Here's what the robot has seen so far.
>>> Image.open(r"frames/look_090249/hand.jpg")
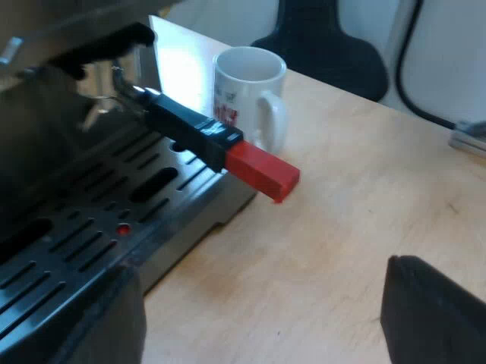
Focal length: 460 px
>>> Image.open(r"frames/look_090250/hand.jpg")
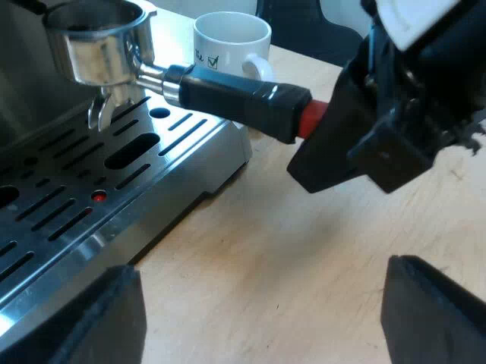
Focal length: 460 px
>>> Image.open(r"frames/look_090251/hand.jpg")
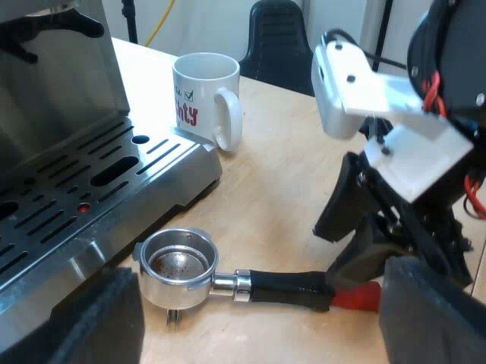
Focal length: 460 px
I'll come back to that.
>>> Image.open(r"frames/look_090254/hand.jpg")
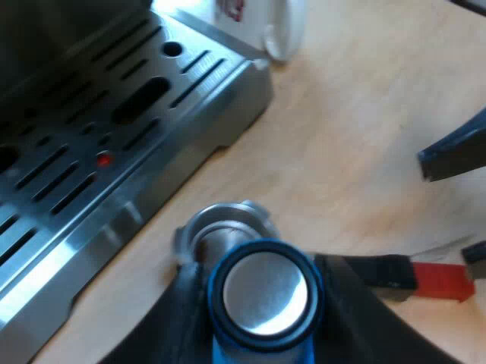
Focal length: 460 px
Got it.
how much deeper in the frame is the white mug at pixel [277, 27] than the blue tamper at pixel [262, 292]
Roughly 32.6 centimeters.
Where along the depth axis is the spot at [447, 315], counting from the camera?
Roughly 32.0 centimeters.
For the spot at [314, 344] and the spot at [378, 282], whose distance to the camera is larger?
The spot at [378, 282].
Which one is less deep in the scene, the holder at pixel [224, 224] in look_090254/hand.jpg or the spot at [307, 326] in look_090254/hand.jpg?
The spot at [307, 326] in look_090254/hand.jpg.
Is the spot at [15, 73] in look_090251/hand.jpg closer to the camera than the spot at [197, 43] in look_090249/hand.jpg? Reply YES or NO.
YES.
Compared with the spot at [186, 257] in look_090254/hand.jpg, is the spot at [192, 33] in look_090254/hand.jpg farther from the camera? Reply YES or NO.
YES.
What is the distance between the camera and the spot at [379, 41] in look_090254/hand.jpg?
Roughly 48.2 centimeters.
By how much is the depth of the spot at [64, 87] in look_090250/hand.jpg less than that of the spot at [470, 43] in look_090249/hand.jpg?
87.5 centimeters.
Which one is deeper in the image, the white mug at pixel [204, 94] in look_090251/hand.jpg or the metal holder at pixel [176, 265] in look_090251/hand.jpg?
The white mug.
